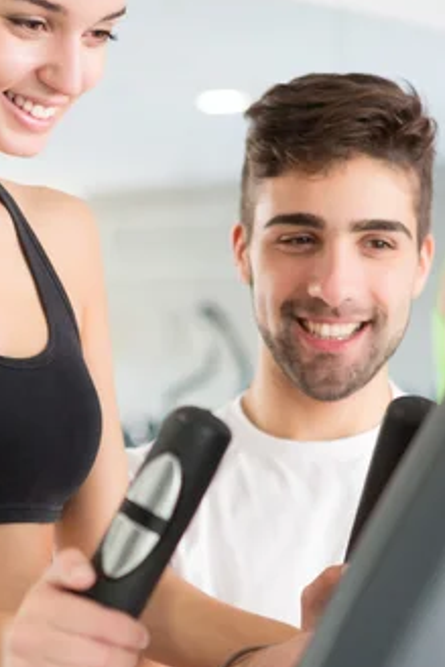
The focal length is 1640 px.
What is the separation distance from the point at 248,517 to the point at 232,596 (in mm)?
93

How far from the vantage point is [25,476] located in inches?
51.8

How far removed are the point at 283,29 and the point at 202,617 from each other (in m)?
2.79

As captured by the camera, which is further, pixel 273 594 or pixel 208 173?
pixel 208 173

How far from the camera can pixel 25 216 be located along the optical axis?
4.84ft

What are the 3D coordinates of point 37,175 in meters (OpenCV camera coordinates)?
(-0.37, -0.31, 3.30)

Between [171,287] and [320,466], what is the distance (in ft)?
6.18

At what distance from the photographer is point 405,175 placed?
1869 mm

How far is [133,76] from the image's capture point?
365 cm

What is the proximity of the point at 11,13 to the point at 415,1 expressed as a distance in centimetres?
313

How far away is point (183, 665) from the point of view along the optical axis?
1320 millimetres

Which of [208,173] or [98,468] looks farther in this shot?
[208,173]

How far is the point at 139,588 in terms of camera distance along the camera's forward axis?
74cm

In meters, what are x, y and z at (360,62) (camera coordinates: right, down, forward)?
(0.34, -0.67, 4.13)

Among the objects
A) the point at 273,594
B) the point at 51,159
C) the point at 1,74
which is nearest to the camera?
the point at 1,74

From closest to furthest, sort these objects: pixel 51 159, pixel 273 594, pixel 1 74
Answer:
1. pixel 1 74
2. pixel 273 594
3. pixel 51 159

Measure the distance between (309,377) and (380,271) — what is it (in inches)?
5.6

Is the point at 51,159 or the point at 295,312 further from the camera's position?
the point at 51,159

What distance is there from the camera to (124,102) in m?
3.63

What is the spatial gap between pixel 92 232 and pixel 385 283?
43cm

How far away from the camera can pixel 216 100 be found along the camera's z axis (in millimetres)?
3839

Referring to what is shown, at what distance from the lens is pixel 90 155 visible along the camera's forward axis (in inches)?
137

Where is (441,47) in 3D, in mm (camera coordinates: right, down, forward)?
(571, -743, 4364)
